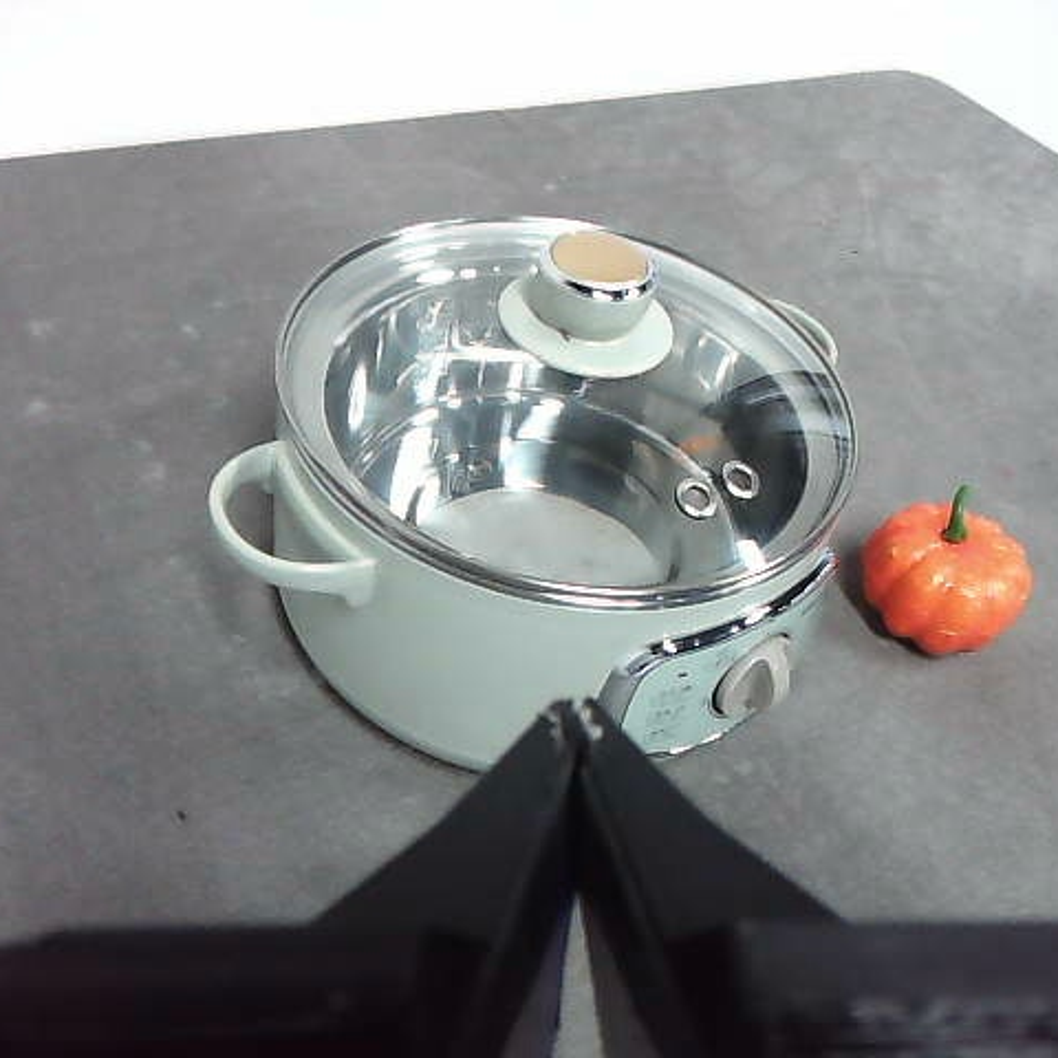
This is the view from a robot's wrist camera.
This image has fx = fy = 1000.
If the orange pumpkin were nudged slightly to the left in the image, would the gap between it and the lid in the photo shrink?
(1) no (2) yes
2
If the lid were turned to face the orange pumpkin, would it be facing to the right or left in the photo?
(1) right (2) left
1
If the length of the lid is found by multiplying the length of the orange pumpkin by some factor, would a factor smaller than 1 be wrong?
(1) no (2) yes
2
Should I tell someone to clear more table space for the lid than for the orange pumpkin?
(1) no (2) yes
2
